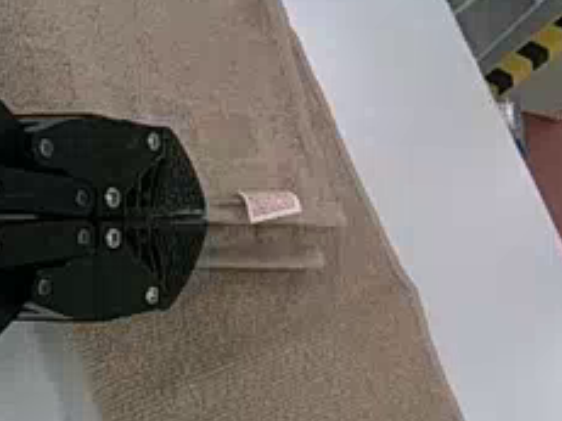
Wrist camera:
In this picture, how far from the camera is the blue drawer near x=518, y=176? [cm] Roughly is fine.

I can't spot any blue drawer.

How far off is pixel x=400, y=322 from whoever took this picture? [cm] Roughly is fine.

30 cm from the camera.

Point to the towel, then give the depth in cm.

x=310, y=373, 27 cm

